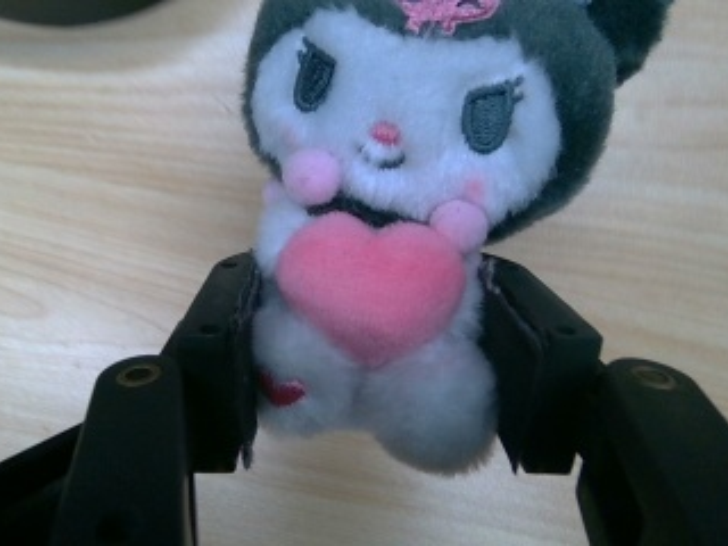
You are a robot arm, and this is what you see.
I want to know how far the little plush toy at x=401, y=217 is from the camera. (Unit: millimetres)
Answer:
around 84 millimeters
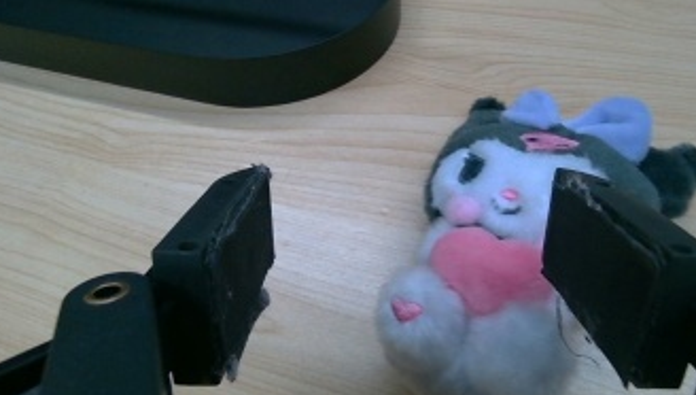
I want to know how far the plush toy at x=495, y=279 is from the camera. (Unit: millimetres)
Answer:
around 114 millimeters
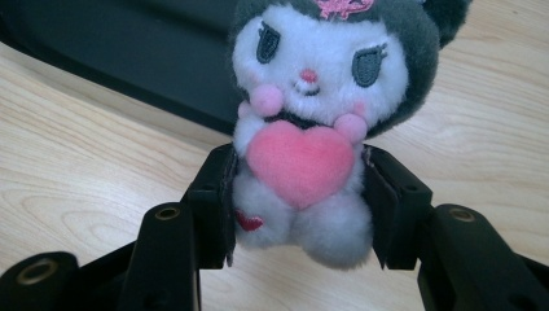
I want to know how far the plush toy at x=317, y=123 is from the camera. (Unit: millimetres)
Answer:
around 83 millimeters
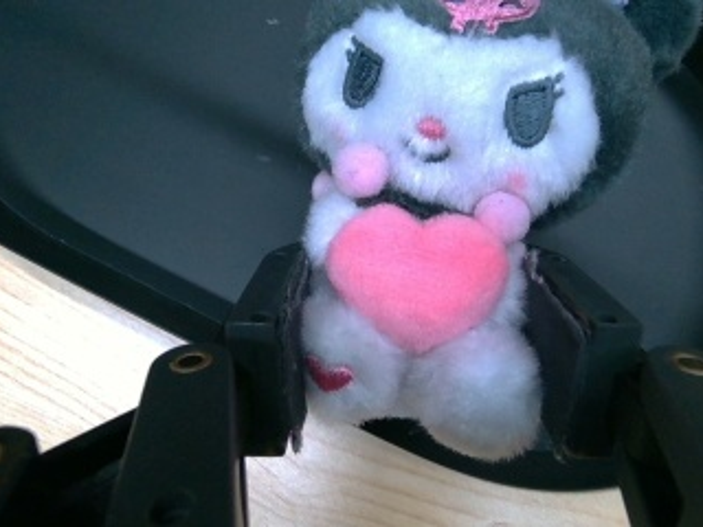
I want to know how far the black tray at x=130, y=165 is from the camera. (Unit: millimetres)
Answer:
around 167 millimeters
